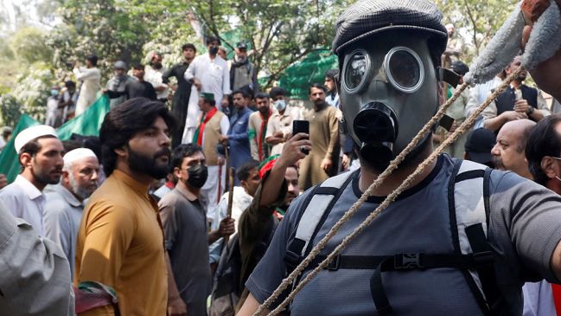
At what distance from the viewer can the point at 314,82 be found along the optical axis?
22706 millimetres

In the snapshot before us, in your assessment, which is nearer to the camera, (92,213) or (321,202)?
(321,202)

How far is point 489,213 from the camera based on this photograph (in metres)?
1.83

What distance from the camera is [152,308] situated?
4.24 meters

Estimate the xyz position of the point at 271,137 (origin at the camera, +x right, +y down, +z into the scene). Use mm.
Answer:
(-75, -196, 7246)

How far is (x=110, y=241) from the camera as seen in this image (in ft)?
13.1

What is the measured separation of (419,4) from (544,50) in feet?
2.33

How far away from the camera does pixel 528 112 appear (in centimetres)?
844

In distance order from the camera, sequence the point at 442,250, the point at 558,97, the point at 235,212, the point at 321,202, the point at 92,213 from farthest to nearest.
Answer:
the point at 235,212
the point at 92,213
the point at 321,202
the point at 442,250
the point at 558,97

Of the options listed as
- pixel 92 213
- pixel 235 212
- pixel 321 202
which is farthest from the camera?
pixel 235 212

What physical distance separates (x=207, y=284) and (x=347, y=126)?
3752mm

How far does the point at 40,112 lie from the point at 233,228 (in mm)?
23526

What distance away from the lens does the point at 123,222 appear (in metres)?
4.06

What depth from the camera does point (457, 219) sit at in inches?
73.4

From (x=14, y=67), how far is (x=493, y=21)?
37.4 m

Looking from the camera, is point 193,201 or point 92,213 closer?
point 92,213

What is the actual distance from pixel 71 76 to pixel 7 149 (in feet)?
55.1

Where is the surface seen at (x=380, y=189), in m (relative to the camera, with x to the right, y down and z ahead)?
(0.29, 0.09, 2.09)

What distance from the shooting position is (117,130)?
4.54 metres

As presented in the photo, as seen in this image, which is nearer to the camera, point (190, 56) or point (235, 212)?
point (235, 212)

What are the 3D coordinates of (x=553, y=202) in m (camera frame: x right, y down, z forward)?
(0.67, 0.11, 1.75)

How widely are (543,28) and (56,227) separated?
14.0 feet

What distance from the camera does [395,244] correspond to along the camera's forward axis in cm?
191
